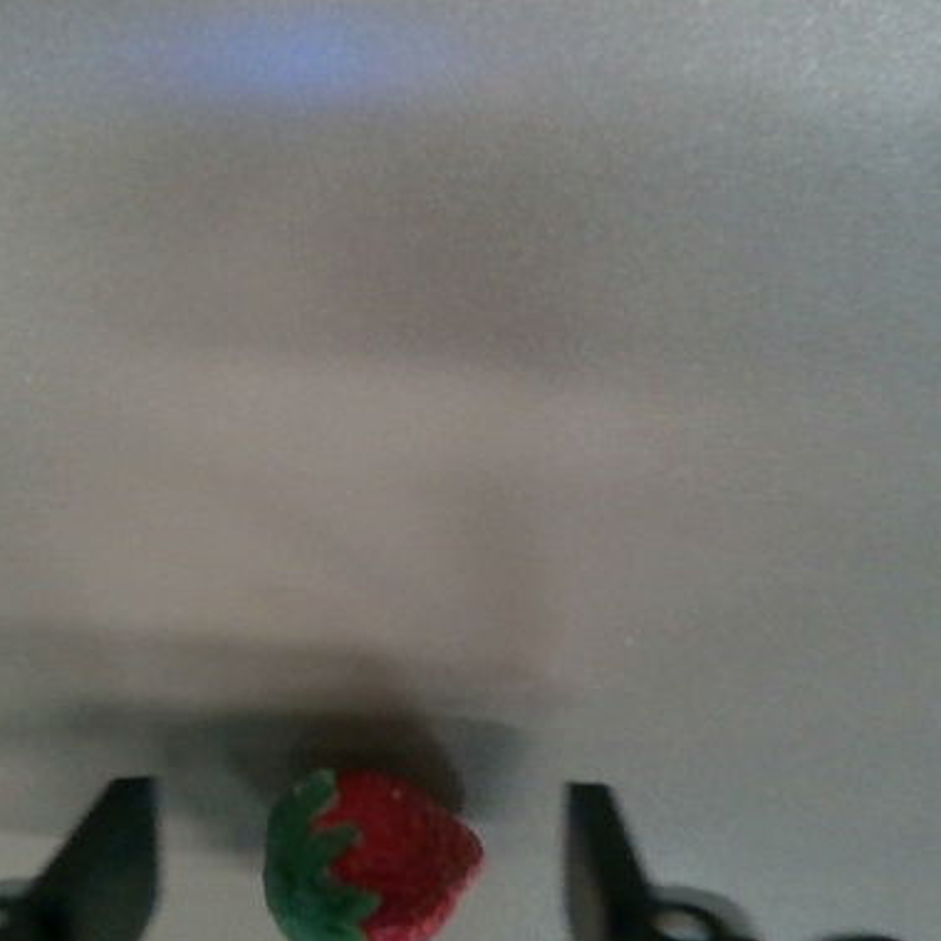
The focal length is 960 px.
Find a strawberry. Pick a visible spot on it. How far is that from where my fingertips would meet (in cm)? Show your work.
Where the fingertips would meet: pixel (369, 823), depth ≈ 16.4 cm
Strawberry: pixel (367, 872), depth ≈ 14.2 cm
Forward = object depth − fingertip depth = 14.2 − 16.4 = -2.2 cm
Right of the fingertips ≈ 0.1 cm
Down from the fingertips ≈ 0.0 cm
Total distance = √(forward² + right² + down²) = √((-2.2)² + 0.1² + 0.0²) = 2.2 cm
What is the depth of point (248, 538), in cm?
14.1
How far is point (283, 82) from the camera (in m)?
0.116
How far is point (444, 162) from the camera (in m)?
0.121
